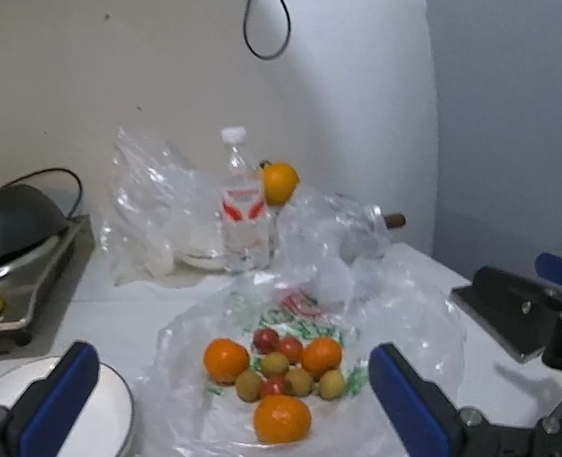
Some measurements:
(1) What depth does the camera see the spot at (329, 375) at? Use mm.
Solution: 267 millimetres
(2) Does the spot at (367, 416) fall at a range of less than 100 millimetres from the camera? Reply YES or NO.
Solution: NO
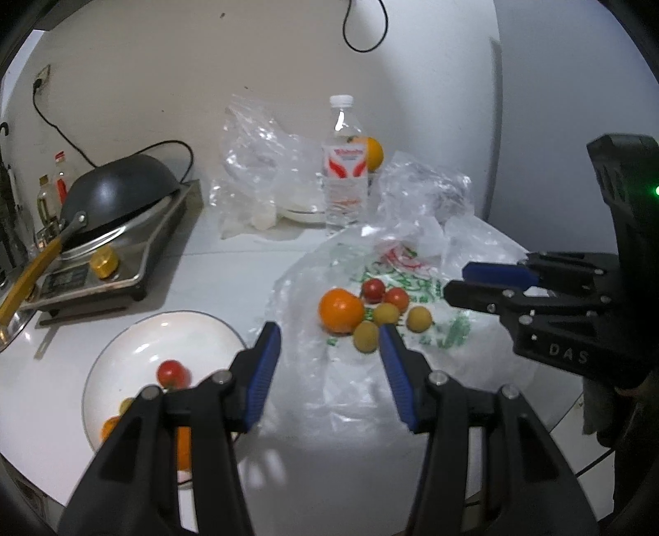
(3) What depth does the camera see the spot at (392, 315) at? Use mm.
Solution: 237 millimetres
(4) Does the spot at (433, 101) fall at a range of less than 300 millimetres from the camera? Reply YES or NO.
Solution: NO
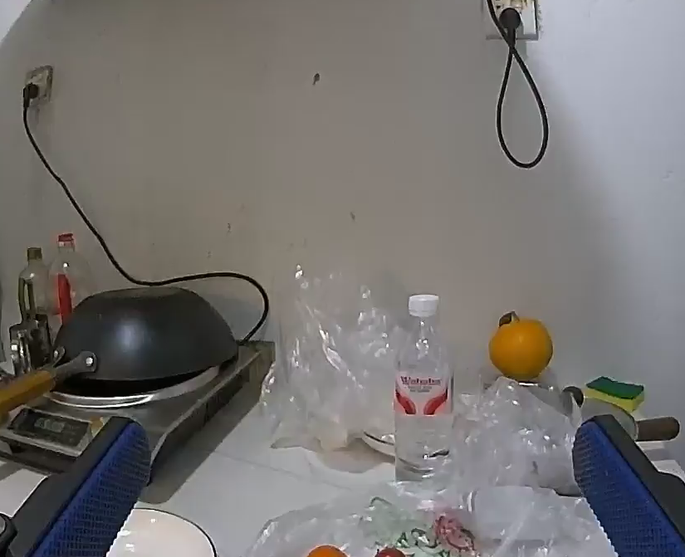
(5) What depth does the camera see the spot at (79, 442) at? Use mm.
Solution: 518 millimetres
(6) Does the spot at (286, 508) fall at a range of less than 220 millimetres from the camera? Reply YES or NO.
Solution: NO
